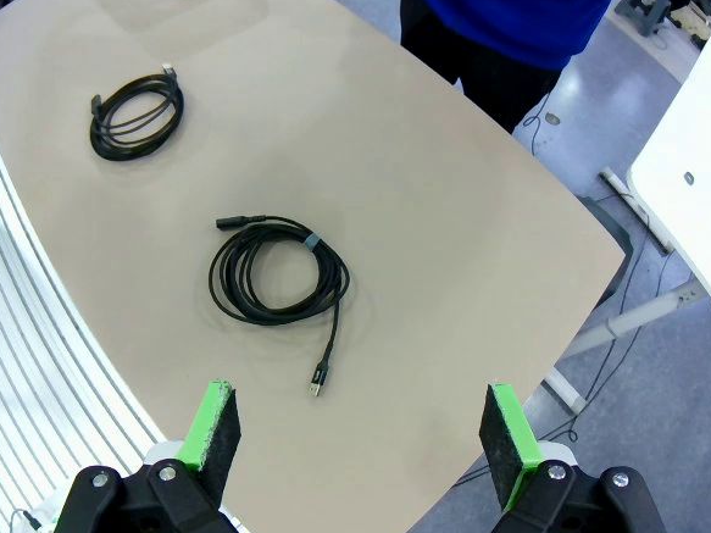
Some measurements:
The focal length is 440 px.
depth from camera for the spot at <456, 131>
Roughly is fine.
~597 millimeters
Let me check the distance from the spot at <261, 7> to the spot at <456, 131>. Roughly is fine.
~396 millimeters
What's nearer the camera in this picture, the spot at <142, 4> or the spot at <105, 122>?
the spot at <105, 122>
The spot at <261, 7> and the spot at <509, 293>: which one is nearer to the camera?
the spot at <509, 293>
